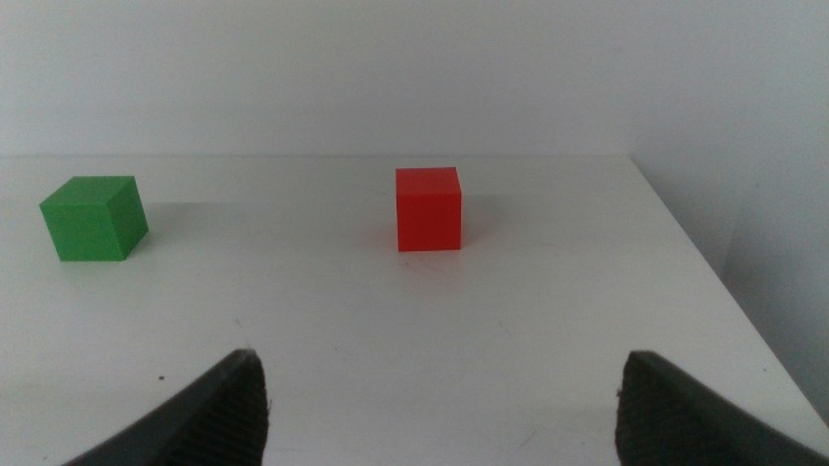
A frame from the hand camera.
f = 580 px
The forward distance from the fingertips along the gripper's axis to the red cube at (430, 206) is 32.2 cm.
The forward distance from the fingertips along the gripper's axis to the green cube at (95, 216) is 31.7 cm.
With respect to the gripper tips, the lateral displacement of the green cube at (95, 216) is 24.7 cm left.
